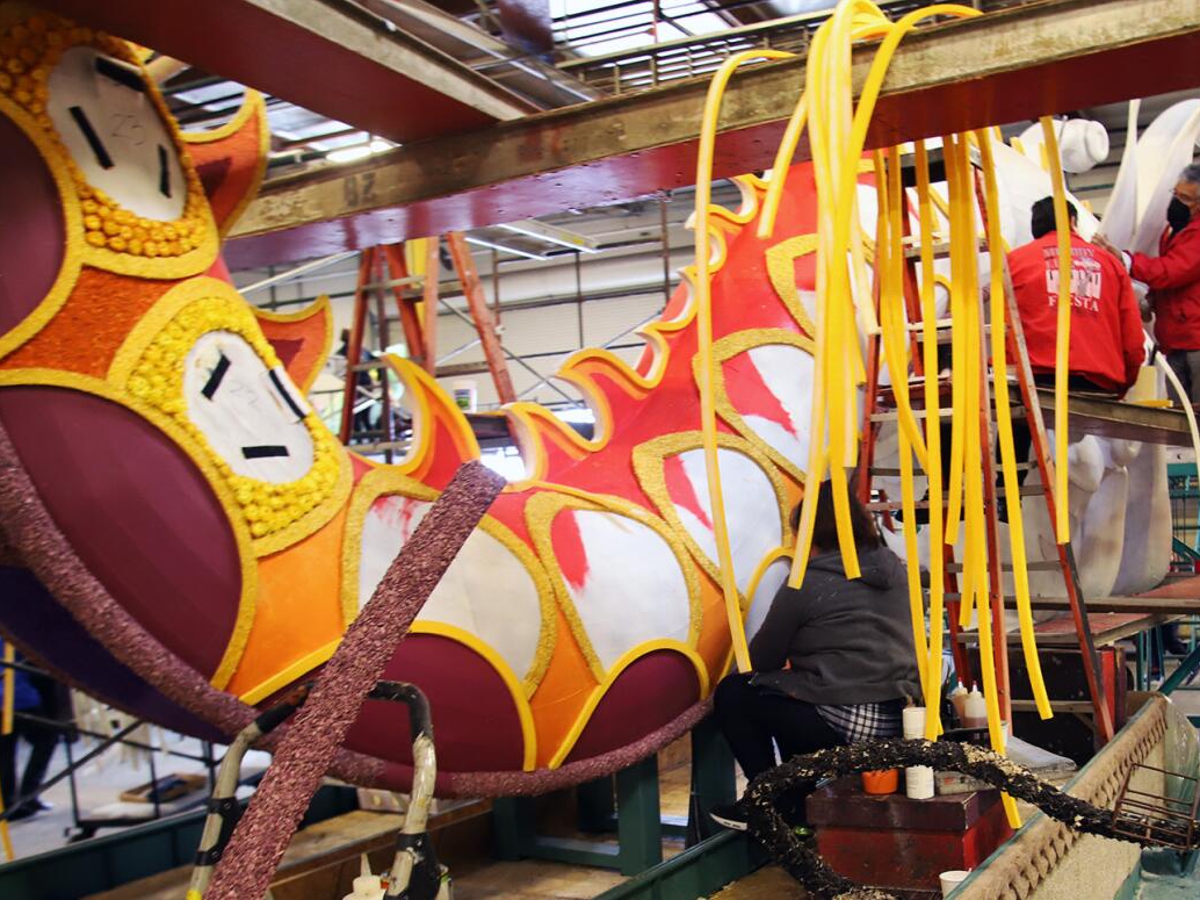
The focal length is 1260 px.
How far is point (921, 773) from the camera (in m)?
3.398
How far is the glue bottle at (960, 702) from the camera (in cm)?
386.6
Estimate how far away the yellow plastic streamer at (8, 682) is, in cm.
431.2
